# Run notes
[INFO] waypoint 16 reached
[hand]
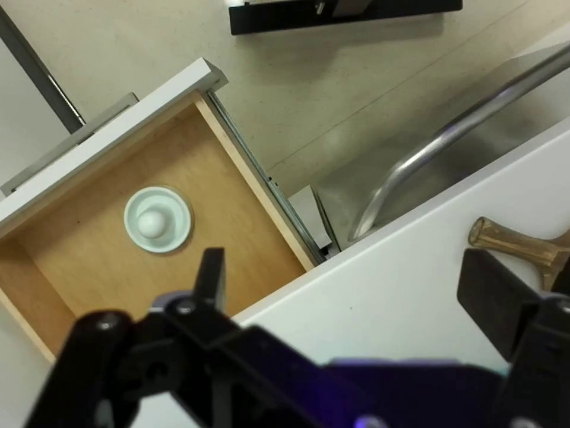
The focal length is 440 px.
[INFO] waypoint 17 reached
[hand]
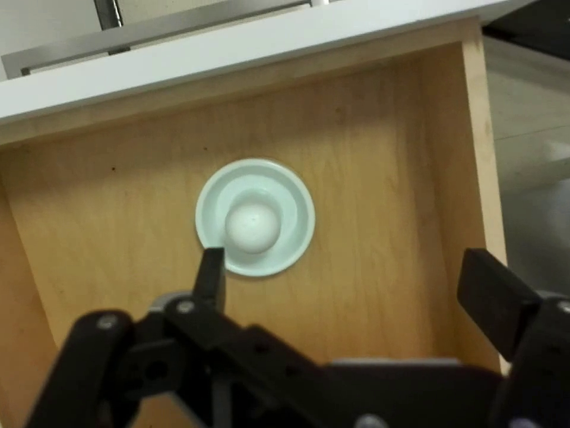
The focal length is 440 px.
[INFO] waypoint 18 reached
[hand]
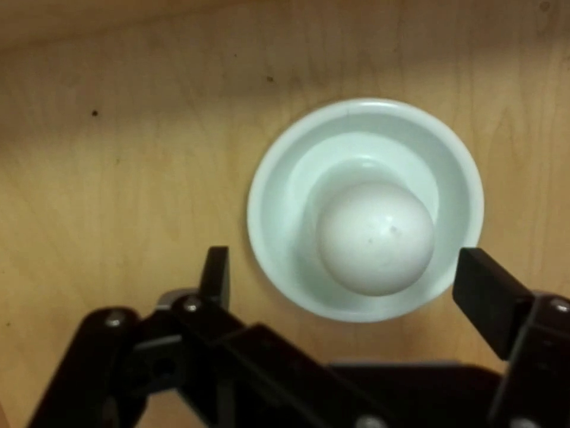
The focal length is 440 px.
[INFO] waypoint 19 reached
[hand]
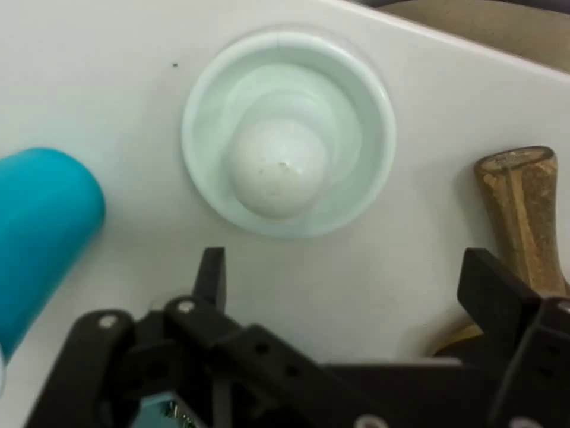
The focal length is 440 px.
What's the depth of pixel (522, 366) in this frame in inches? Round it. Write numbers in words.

three inches

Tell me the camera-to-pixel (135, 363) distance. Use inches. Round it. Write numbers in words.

four inches

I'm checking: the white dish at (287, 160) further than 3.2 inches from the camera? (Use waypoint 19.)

yep

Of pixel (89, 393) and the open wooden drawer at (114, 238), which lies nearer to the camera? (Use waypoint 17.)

pixel (89, 393)

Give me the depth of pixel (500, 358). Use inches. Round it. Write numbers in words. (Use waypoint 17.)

thirteen inches

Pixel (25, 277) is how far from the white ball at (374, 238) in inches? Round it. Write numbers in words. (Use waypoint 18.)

seven inches

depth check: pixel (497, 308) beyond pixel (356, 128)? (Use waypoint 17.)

nope

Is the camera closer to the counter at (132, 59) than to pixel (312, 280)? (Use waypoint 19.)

yep

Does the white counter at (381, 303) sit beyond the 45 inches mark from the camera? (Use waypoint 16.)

nope

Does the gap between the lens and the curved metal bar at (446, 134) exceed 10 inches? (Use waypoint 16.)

yep

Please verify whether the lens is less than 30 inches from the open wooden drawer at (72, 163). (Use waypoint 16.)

yep

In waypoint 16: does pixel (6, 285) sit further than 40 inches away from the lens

nope

